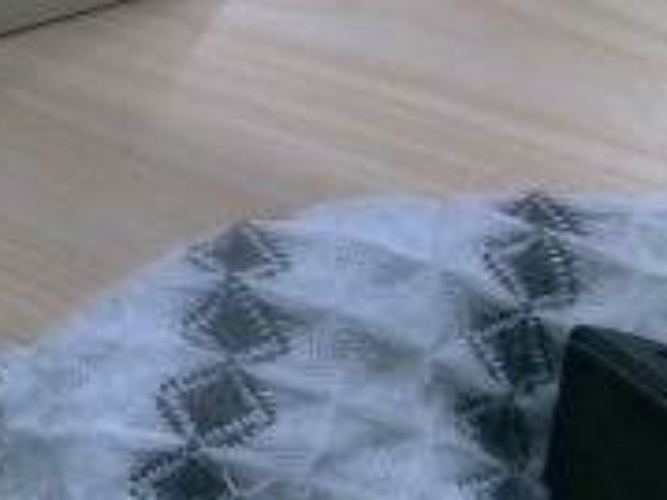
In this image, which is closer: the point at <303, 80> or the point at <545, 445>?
The point at <545, 445> is nearer the lens.
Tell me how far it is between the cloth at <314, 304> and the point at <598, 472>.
About 3.4 centimeters.
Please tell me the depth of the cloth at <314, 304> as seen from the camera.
9.5 centimeters or so.
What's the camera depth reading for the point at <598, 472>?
Roughly 8.2 centimeters from the viewpoint.
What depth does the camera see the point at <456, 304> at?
The depth is 10.0 centimeters.
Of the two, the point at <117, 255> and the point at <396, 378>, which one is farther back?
The point at <117, 255> is farther.
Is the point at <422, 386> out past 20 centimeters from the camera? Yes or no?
no
